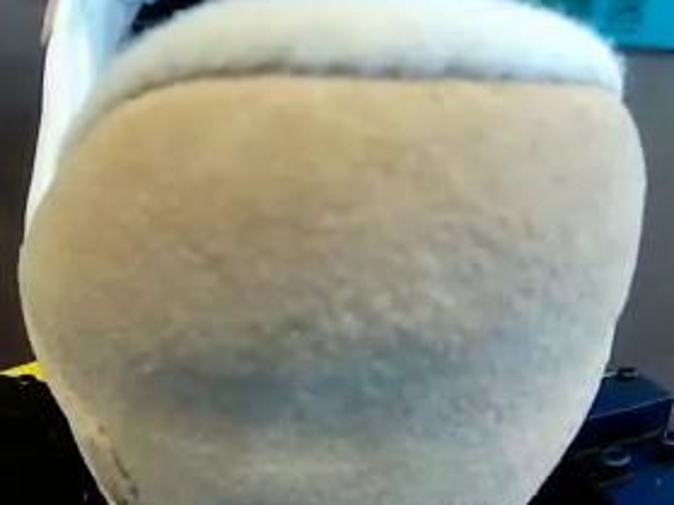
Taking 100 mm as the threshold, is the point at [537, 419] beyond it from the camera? no
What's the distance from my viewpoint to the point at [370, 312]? 44 mm
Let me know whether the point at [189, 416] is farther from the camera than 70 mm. no
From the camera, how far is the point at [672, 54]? 334 mm
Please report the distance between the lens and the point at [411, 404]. 48 mm
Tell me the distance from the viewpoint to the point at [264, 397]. 46 mm
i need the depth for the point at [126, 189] 42 mm
